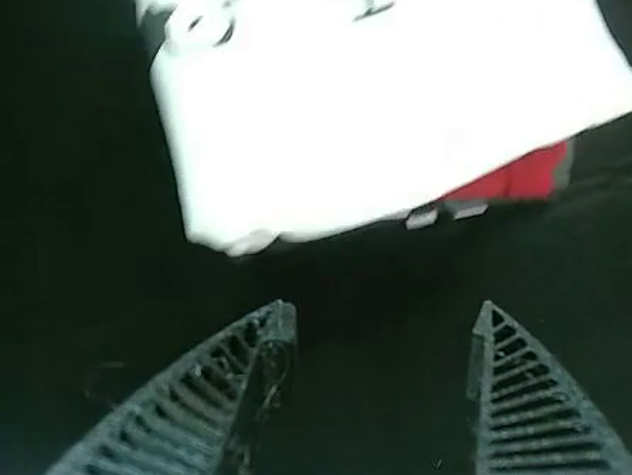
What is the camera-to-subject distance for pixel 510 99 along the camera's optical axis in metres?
0.247

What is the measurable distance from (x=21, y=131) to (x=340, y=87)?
172 millimetres

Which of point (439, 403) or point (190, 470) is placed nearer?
point (190, 470)

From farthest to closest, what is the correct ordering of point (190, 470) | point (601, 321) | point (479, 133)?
point (601, 321) → point (479, 133) → point (190, 470)

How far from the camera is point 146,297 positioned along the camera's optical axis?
31.4 cm

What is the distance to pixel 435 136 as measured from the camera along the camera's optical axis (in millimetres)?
247

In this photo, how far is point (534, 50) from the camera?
0.248 m

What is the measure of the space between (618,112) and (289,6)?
132 millimetres

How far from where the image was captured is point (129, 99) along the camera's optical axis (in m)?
0.321

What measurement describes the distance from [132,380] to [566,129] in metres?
0.223

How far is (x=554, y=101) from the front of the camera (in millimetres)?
245

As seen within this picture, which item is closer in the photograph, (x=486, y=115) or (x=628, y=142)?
(x=486, y=115)

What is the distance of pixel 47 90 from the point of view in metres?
0.322

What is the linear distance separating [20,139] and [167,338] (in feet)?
0.407

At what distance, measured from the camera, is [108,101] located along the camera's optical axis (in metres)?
0.321

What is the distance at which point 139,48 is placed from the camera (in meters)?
0.323

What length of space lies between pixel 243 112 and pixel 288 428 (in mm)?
153

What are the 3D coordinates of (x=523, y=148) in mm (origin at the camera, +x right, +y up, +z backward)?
(79, 34, -245)

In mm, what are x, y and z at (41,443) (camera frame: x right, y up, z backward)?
(-131, -98, -311)

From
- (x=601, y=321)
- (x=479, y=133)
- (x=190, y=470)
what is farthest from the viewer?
(x=601, y=321)

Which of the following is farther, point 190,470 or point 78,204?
point 78,204

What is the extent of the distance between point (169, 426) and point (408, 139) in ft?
0.573

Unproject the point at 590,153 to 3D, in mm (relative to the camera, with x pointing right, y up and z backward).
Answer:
(132, 40, -312)
